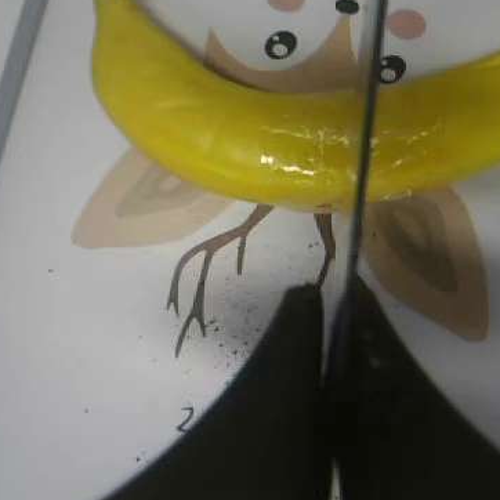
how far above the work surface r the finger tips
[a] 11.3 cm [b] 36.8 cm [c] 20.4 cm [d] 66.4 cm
a
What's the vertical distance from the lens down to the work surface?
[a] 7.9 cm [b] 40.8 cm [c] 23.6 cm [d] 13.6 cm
c
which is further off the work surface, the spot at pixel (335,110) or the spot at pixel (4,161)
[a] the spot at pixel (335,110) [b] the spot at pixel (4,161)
a
